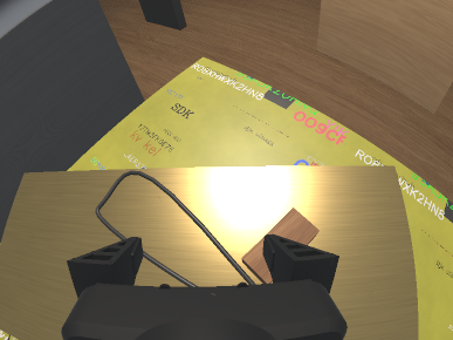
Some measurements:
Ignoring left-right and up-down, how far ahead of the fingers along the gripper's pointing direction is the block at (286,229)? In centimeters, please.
Approximately 3.0 cm.
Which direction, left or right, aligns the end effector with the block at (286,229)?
Right.
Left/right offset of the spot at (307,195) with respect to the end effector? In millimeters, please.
95 mm right.
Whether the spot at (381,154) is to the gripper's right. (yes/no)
Yes.
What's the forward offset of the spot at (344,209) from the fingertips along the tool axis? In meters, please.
Approximately 0.048 m.
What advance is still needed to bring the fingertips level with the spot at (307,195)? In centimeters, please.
Approximately 6.5 cm.
